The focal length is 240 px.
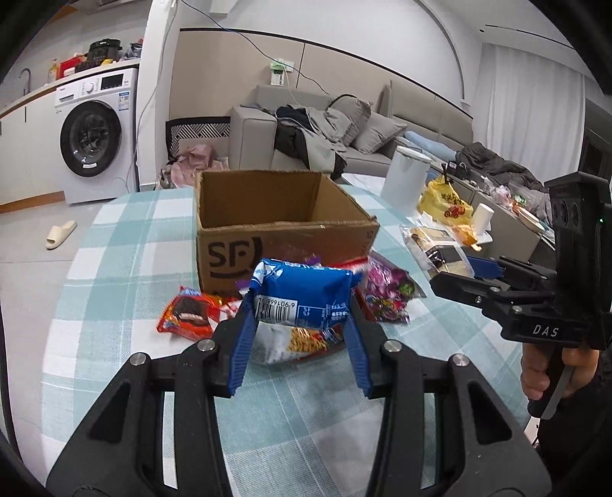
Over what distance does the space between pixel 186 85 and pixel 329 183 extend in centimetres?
203.1

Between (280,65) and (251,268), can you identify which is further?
(280,65)

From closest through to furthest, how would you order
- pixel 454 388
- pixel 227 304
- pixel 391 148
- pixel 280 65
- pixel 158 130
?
pixel 454 388 → pixel 227 304 → pixel 158 130 → pixel 280 65 → pixel 391 148

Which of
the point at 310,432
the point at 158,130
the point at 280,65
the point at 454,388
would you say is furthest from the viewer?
the point at 280,65

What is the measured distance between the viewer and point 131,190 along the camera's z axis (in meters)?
1.377

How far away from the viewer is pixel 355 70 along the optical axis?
195.7cm

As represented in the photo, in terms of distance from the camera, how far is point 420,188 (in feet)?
3.075

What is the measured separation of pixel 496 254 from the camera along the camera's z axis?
1.058 metres

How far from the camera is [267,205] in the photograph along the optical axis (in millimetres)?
469

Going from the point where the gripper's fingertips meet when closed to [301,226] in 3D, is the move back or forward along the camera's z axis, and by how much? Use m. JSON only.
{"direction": "forward", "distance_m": 0.163}

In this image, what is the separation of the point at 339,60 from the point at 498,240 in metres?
2.145

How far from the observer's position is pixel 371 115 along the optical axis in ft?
6.349

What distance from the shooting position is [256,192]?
443 millimetres

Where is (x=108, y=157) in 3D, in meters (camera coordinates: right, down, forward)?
(-1.299, -0.560, 1.129)

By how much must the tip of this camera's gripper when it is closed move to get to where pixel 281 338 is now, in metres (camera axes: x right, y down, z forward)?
(-0.018, 0.068, 0.101)

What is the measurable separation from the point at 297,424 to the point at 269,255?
21.1 centimetres

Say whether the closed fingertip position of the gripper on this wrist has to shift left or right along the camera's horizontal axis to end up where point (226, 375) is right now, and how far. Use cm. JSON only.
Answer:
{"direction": "left", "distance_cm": 2.4}

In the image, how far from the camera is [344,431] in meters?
0.196

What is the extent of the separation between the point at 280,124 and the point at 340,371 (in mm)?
1551

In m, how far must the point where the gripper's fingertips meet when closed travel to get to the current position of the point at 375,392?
0.073

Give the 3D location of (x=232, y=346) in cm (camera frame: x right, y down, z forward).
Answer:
(-2.5, 3.9, 7.9)

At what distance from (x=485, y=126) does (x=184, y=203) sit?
4.519 meters

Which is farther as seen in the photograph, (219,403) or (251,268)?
(251,268)

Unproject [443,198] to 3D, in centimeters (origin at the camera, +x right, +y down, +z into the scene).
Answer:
(74.4, -21.4, 104.8)

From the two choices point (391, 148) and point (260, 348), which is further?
point (391, 148)

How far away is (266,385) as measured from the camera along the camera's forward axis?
23.5 centimetres

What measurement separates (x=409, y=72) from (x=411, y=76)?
0.068 metres
